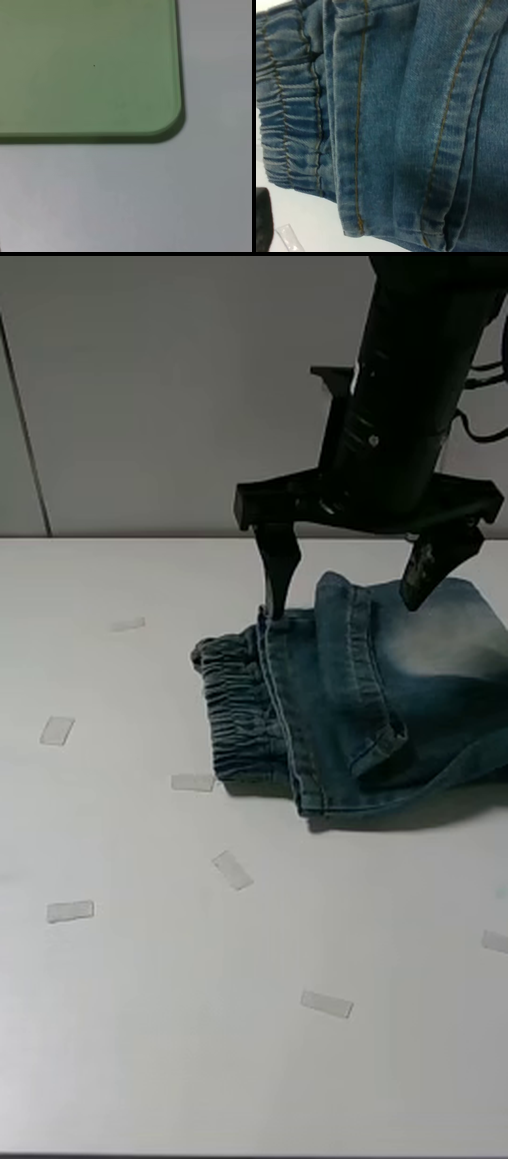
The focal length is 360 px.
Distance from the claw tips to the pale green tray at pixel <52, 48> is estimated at 33.5 cm.
